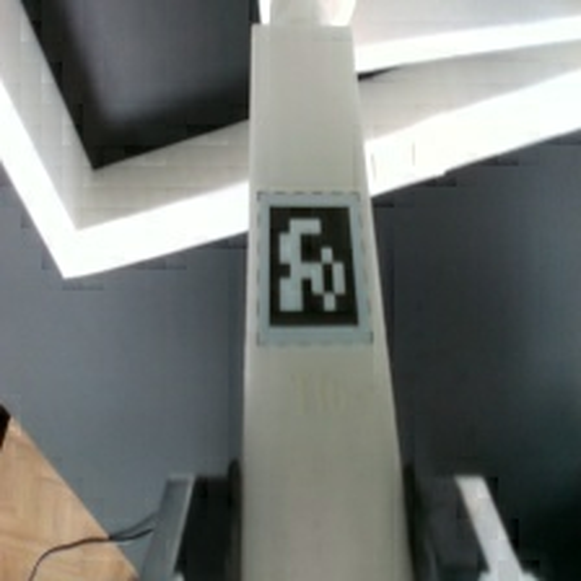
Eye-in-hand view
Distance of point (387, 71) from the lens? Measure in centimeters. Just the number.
21.8
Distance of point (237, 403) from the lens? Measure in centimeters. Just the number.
37.0
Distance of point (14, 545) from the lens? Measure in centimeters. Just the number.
240.7
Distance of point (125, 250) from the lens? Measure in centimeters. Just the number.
24.0
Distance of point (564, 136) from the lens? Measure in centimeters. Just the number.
24.2
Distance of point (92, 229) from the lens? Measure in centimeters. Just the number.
23.3
